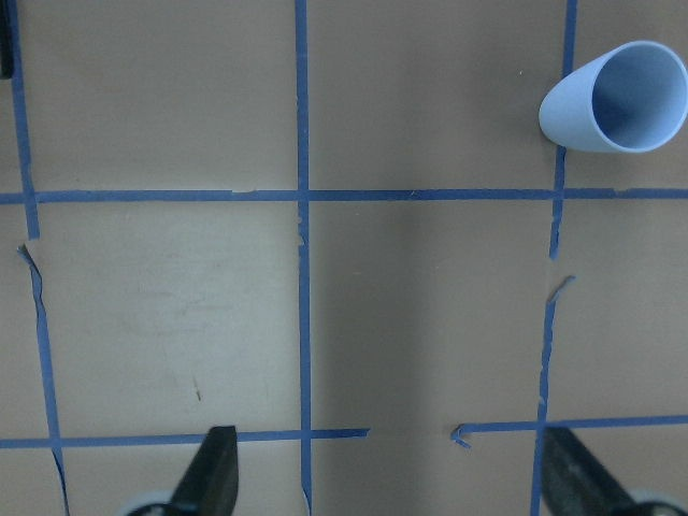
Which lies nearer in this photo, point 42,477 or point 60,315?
point 60,315

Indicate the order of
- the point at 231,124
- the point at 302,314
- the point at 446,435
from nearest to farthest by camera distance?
the point at 231,124 < the point at 302,314 < the point at 446,435

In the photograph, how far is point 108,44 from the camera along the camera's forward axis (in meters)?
0.421

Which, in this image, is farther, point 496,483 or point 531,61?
point 496,483

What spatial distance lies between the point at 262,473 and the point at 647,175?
0.489 meters

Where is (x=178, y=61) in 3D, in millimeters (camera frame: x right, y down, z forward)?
(-144, -170, 428)

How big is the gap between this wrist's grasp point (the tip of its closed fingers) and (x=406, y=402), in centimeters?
37.1

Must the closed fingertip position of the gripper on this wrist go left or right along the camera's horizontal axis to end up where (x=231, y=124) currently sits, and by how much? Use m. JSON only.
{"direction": "left", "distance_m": 0.115}

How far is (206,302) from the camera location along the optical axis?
1.567 ft

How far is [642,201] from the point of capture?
48.6 centimetres

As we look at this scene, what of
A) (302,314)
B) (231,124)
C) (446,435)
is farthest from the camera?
(446,435)

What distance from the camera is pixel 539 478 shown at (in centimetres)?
54.8

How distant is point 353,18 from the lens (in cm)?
43.1

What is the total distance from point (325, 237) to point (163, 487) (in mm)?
313

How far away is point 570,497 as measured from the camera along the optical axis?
0.126m

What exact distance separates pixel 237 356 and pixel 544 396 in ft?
1.057

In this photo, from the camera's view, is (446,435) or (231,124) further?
(446,435)

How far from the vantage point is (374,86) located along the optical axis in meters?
0.445

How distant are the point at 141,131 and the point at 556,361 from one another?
0.462 meters

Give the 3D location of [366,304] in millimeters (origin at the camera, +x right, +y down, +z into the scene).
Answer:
(19, 44, 490)

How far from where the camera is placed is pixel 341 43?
0.434 metres

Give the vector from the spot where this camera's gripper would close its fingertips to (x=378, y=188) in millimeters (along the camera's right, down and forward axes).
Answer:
(17, -124, 305)

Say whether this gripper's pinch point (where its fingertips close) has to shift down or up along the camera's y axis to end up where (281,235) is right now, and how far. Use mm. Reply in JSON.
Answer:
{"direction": "up", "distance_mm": 80}

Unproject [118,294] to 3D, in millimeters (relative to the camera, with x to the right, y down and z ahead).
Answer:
(-215, 32, 470)

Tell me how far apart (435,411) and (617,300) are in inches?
8.56

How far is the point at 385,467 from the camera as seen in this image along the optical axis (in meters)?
0.532

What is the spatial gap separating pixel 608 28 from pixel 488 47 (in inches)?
4.41
